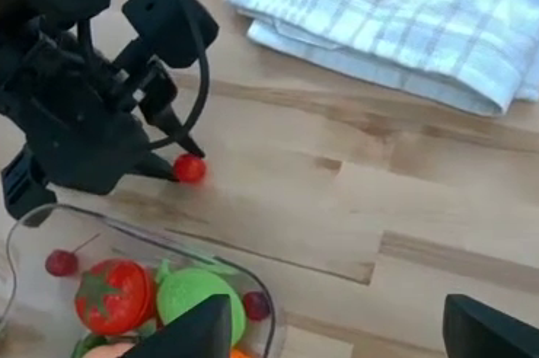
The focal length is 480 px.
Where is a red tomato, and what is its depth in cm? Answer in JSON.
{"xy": [111, 299], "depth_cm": 31.7}
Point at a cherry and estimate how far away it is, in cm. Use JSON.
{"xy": [188, 163], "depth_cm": 36.9}
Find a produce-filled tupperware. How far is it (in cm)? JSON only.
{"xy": [40, 335], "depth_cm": 37.5}
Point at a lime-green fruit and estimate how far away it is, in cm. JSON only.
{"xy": [188, 285], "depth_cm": 32.0}
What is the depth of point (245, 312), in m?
0.348
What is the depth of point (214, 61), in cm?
40.0
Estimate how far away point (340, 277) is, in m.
0.353
